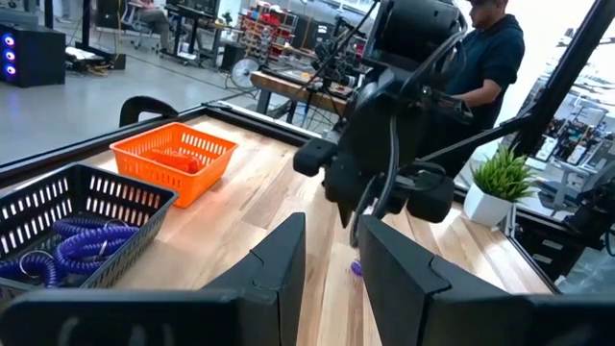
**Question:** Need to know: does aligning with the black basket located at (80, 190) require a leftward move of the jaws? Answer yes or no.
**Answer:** Yes

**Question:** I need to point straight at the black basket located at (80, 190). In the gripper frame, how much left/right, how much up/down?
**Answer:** Move 0.255 m to the left and 0.071 m down.

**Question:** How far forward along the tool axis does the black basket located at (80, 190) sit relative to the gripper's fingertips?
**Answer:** It's 0.205 m.

